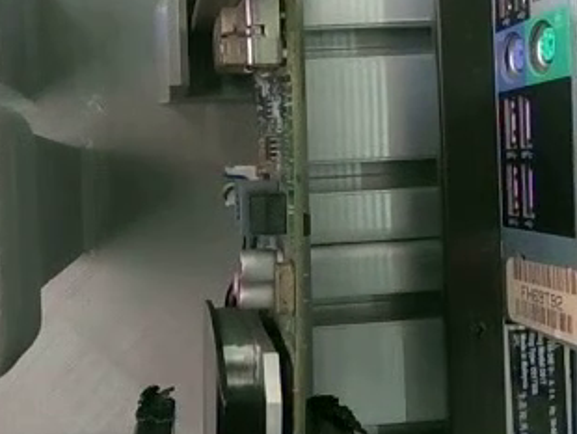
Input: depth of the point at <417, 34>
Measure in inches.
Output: 8.7 in
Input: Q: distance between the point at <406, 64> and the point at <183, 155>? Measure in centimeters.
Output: 7.2 cm
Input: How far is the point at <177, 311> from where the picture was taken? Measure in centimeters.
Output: 21.1 cm
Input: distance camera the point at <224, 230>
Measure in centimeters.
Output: 21.1 cm
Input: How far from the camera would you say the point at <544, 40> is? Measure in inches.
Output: 7.2 in
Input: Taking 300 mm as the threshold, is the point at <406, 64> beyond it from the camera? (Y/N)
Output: N
